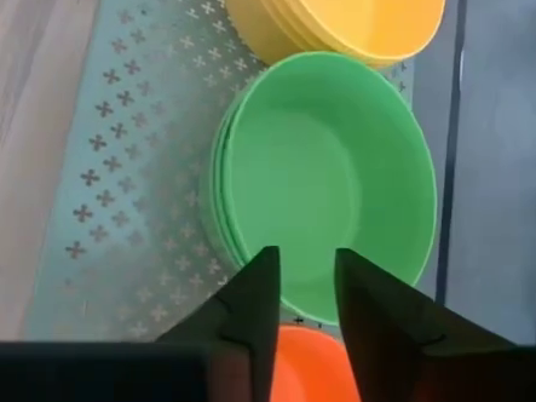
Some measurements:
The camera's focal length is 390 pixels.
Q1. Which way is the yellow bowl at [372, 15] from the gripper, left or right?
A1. My answer: right.

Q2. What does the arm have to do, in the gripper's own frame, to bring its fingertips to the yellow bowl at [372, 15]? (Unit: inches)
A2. Move the gripper 1.9 inches to the right, 2.9 inches up and 6.3 inches forward.

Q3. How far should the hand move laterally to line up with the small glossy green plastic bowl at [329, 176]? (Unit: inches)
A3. Looks like 0.8 inches to the right.

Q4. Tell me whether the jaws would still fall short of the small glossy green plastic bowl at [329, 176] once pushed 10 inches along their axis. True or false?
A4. False

